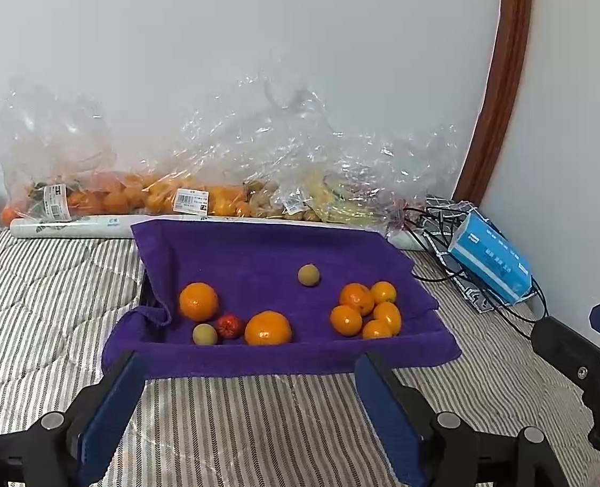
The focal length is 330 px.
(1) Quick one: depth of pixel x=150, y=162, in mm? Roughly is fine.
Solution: 477 mm
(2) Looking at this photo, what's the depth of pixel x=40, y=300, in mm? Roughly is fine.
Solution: 288 mm
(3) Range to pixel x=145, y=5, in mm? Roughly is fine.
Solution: 363 mm
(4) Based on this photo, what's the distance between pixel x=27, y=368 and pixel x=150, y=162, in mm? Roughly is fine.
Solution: 364 mm
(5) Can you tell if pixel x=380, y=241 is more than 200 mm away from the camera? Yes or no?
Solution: yes
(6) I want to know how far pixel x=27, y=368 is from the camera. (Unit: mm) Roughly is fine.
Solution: 216 mm
